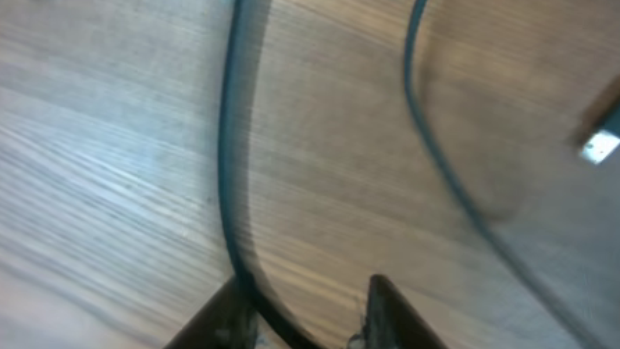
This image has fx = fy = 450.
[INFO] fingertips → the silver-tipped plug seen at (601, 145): 7.1 inches
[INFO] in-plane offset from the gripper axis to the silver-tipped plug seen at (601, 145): 5.3 inches right, 1.0 inches down
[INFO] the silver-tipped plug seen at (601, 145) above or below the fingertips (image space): above
